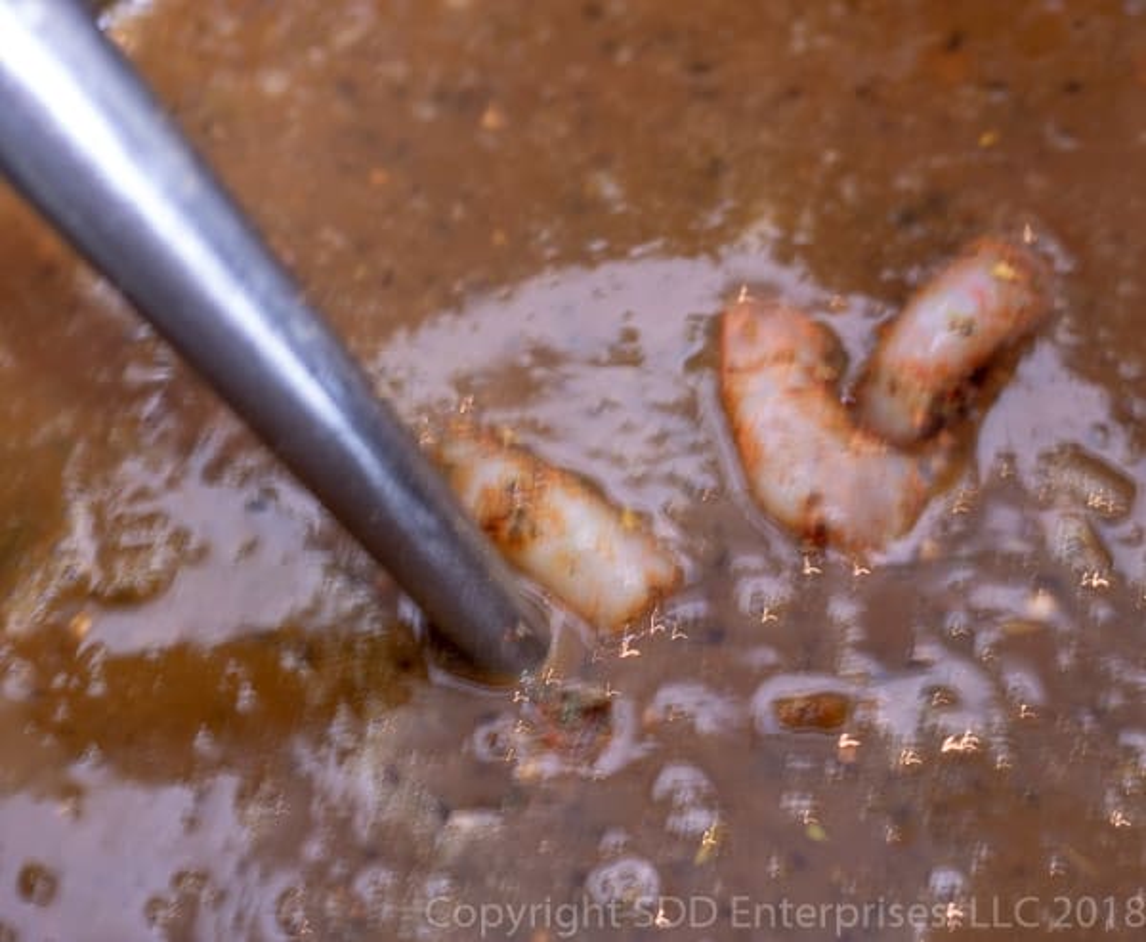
<question>How far is the cooked shrimp at 810,432 from where the picture was taken in m?</question>
<answer>The cooked shrimp at 810,432 sits 0.227 m from the camera.</answer>
<question>Please determine whether the surface at 270,203 is closer to the camera than the surface at 1013,807. (yes/no)</question>
<answer>No</answer>
<question>What is the depth value of the surface at 451,249 in m?</question>
<answer>Measured from the camera, the surface at 451,249 is 0.254 m away.</answer>
<question>Give me the range from the camera to the surface at 761,576. Answer in m.</question>
<answer>The surface at 761,576 has a depth from the camera of 0.230 m.</answer>
<question>Could you work out the distance between the cooked shrimp at 810,432 and the surface at 1013,807 in m?</question>
<answer>distance from the cooked shrimp at 810,432 to the surface at 1013,807 is roughly 0.048 m</answer>
<question>how far apart the surface at 270,203 and the surface at 761,576
Answer in m.</question>
<answer>The actual distance between the surface at 270,203 and the surface at 761,576 is close to 0.086 m.</answer>
